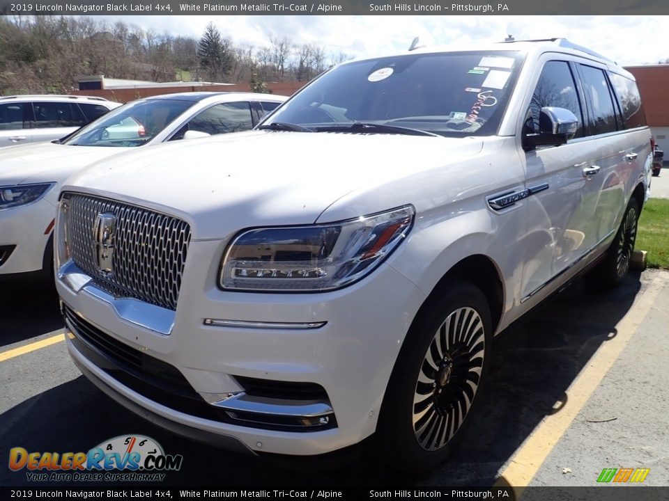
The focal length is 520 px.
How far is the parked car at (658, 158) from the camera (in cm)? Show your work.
Edge pixels: (658, 145), (655, 176)
Physical size ≈ 36.5 cm
Size in pixels = sqrt((658 - 655)^2 + (176 - 145)^2) = 31 px
Distance = focal length * physical size / size in pixels = 520 * 36.5 / 31 = 612.3 cm
